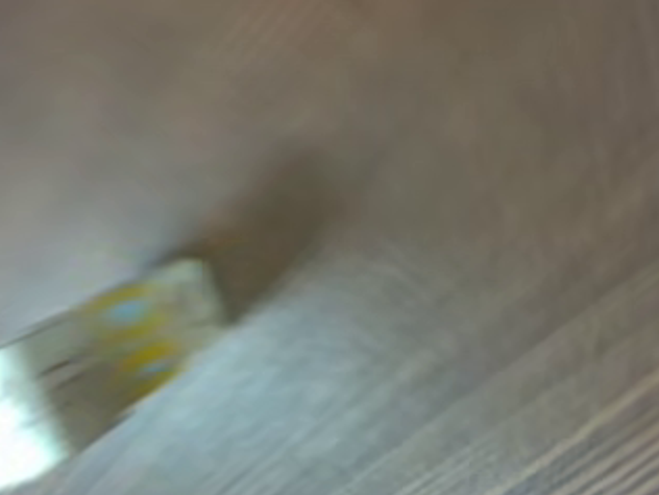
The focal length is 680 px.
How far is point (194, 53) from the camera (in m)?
0.21
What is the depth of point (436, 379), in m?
0.21
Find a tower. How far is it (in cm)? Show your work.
Pixel: (76, 379)
Opposite edges: (48, 318), (107, 431)
Apparent size = √((107 − 48)² + (431 − 318)²) = 127 px
Real size ≈ 3.1 cm
Distance = focal length × real size / apparent size = 680 × 3.1 / 127 = 16.6 cm
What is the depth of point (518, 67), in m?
0.18
